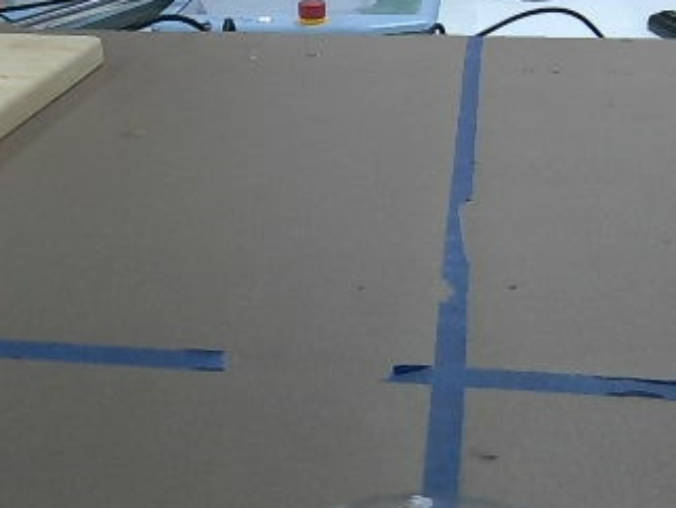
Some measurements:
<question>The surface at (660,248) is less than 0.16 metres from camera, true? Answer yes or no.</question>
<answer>No.</answer>
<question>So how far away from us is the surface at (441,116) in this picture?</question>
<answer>Approximately 0.516 metres.</answer>
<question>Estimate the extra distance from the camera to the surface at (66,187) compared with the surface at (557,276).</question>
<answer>Something like 0.079 metres.</answer>
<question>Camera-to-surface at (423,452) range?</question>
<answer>Approximately 0.273 metres.</answer>
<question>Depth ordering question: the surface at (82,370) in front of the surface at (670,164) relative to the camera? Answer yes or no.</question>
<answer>Yes.</answer>
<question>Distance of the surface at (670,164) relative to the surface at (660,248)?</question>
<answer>Looks like 0.090 metres.</answer>
